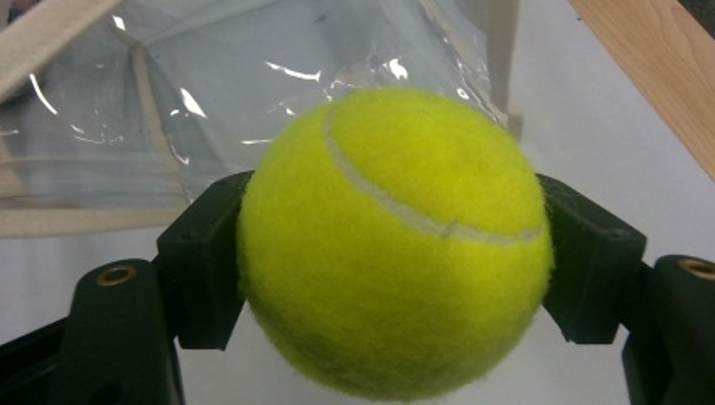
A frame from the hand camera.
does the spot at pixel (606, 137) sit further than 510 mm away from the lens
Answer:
nope
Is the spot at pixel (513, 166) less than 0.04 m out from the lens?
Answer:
nope
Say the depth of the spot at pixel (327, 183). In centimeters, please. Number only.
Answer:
6.9
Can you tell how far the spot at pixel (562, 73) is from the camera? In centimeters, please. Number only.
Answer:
28.4
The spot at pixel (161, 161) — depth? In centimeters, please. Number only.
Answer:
27.9
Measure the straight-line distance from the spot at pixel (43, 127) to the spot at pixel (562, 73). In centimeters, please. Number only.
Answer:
41.8
